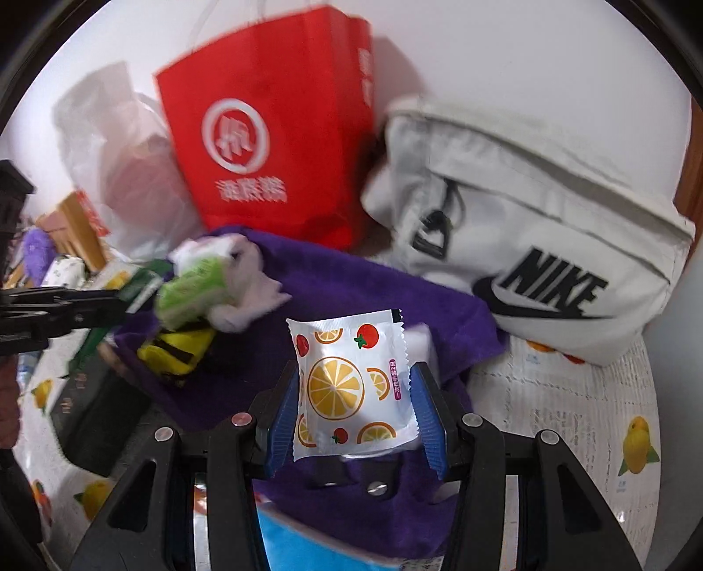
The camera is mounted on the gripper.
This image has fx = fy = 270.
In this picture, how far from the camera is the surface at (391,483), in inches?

6

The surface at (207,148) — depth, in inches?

9

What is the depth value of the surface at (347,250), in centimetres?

30

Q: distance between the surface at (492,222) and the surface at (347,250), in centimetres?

17

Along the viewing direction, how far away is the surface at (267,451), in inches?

3

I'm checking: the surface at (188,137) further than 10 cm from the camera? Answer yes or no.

yes

